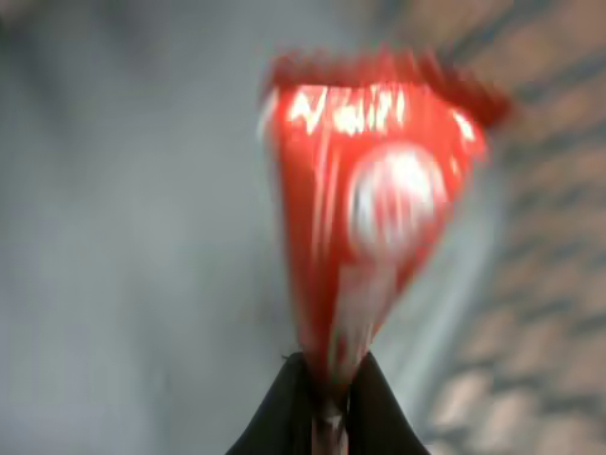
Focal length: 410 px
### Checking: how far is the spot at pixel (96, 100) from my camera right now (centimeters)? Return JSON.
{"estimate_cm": 15.6}

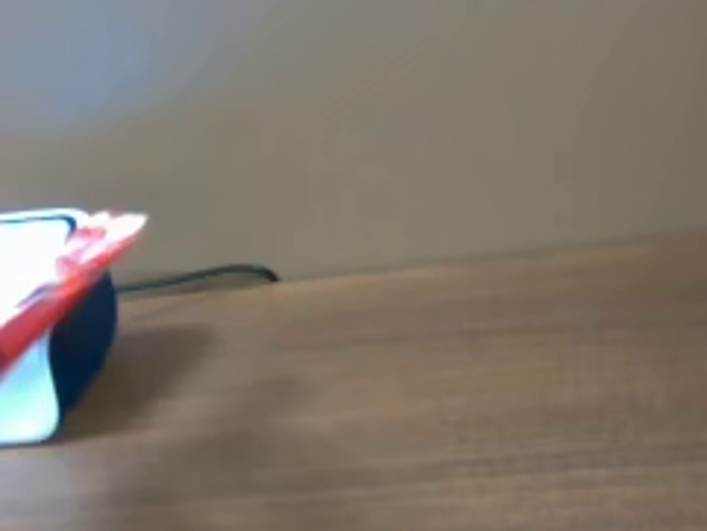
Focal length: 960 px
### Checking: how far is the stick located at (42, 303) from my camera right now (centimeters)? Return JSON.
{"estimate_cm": 49.8}

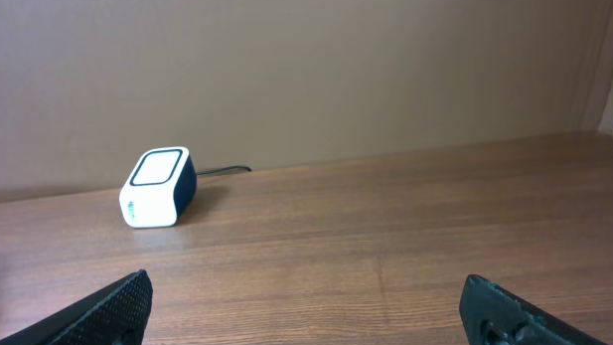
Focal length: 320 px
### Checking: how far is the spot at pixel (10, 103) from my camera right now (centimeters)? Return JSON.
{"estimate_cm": 59.1}

